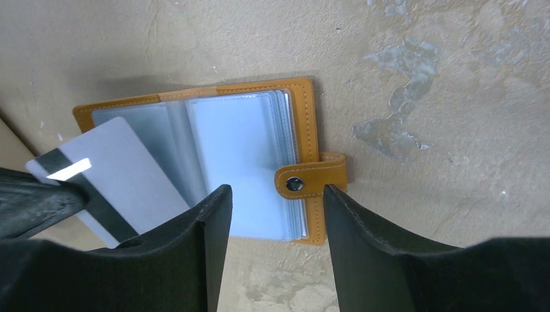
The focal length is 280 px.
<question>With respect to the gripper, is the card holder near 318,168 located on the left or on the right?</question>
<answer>From what I can see, right.</answer>
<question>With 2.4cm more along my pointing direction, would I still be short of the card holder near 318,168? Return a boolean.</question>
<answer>false</answer>
